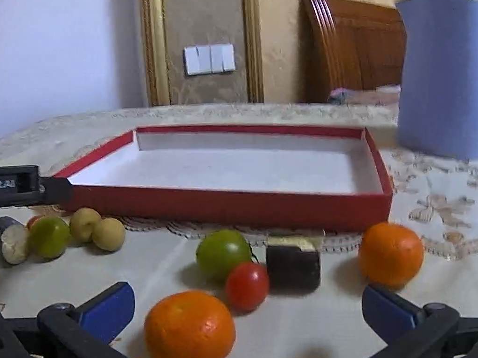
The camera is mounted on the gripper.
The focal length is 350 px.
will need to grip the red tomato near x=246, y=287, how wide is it 2.4 cm
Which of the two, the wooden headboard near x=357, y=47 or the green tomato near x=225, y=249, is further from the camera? the wooden headboard
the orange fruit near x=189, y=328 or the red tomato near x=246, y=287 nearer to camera the orange fruit
